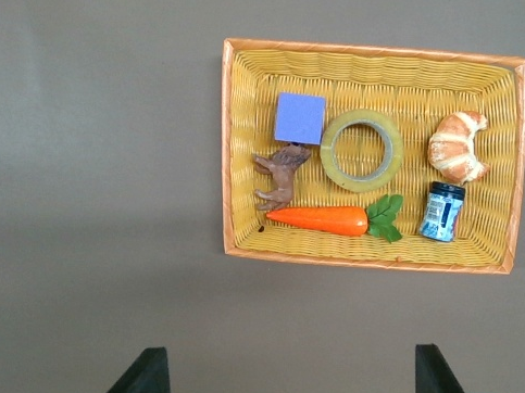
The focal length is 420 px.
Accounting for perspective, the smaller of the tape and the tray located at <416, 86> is the tape.
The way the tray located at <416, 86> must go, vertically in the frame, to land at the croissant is down.
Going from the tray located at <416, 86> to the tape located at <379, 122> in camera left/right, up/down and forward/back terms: 5.7 cm left, 5.7 cm down and 3.4 cm back.
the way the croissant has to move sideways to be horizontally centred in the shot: left.
